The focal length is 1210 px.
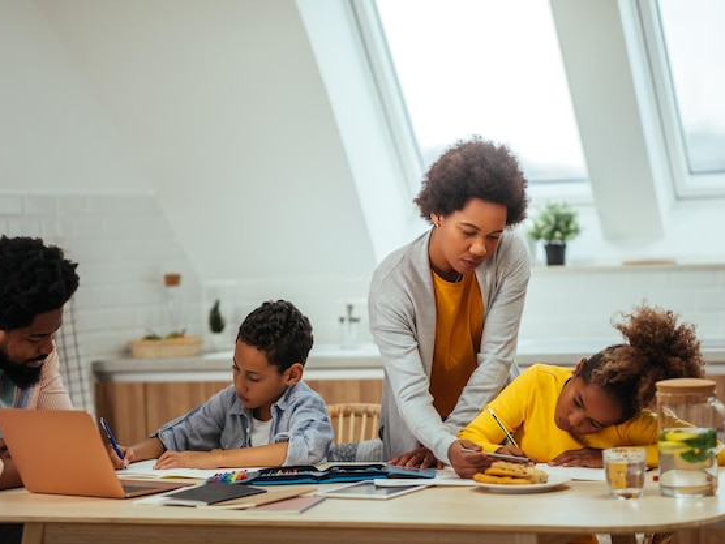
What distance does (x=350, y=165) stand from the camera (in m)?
5.03

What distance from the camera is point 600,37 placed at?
4.56m

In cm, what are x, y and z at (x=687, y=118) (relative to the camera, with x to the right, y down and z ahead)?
(138, -65, 515)

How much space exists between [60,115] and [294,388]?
2.15 metres

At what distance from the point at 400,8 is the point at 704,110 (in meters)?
1.35

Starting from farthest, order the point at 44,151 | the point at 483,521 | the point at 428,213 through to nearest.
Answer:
the point at 44,151
the point at 428,213
the point at 483,521

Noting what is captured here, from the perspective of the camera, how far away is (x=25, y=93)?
4.81 metres

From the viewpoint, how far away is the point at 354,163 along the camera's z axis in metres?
5.07

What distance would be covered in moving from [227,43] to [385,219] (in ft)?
3.57

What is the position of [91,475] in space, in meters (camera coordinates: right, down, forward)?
(-0.61, 0.46, 2.73)

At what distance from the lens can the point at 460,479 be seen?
275 centimetres

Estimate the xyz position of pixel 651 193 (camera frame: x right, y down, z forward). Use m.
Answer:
(1.19, -0.32, 5.01)

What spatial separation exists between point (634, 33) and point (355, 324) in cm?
168

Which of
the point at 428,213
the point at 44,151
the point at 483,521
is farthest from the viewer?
the point at 44,151

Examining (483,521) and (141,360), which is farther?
(141,360)

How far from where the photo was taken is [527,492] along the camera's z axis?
257 centimetres

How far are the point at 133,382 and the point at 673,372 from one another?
2.86 meters

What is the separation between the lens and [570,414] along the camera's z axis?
113 inches

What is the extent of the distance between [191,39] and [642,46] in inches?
71.1

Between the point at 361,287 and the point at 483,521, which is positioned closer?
the point at 483,521

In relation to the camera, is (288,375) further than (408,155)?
No

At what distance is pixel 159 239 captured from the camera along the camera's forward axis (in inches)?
213

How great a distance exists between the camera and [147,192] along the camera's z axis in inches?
210
